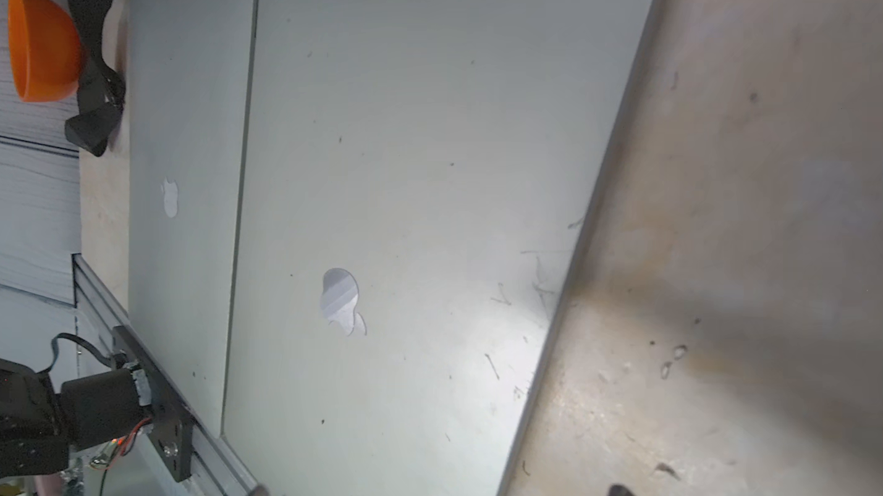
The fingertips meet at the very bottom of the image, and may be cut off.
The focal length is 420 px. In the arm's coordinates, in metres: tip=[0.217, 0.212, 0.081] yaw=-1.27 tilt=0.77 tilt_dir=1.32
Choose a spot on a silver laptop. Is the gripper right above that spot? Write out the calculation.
Silver laptop: pixel (189, 10)
Going straight down, the gripper lands at: (564, 392)
Gap right in the image ~ -0.271 m
Gap up in the image ~ 0.187 m
Image right, in the arm's axes = (cos(yaw), sin(yaw)) = (cos(-1.27), sin(-1.27)) = (0.296, -0.955)
Image up, in the arm's axes = (-sin(yaw), cos(yaw)) = (0.955, 0.296)
Move = gap right * image right + gap up * image up = -0.271 * (0.296, -0.955) + 0.187 * (0.955, 0.296) = (0.098, 0.314) m
New position = tip + move = (0.217, 0.212) + (0.098, 0.314) = (0.315, 0.526) m
Distance to move = sqrt(0.098**2 + 0.314**2) = 0.329 m
Lined up (within 0.02 m)? 0.329 >= 0.02, so no
